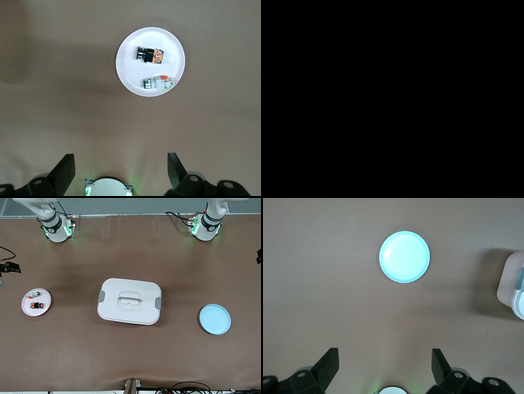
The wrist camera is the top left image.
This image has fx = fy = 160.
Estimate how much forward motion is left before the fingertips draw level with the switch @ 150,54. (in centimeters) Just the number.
25.3

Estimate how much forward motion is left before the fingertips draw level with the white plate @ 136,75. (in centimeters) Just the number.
29.9

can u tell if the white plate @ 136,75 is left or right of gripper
right

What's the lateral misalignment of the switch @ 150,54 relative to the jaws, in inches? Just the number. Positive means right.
2.4

